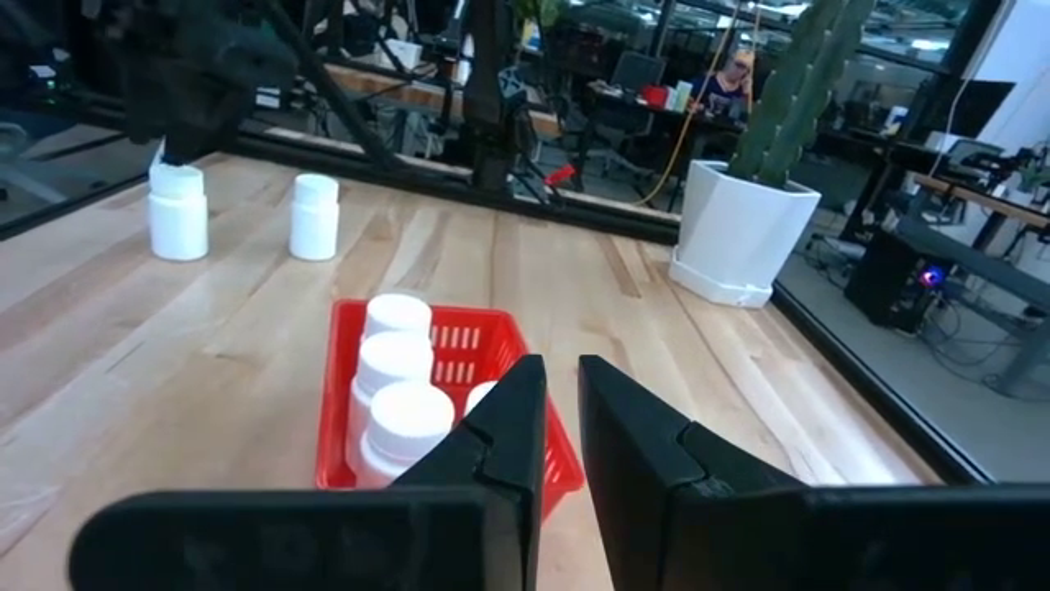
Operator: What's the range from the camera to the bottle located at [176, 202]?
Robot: 41.9 centimetres
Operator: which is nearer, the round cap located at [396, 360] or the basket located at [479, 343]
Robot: the round cap
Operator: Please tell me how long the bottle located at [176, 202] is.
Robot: 7.6 centimetres
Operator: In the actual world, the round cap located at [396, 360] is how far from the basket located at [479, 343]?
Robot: 10.4 centimetres
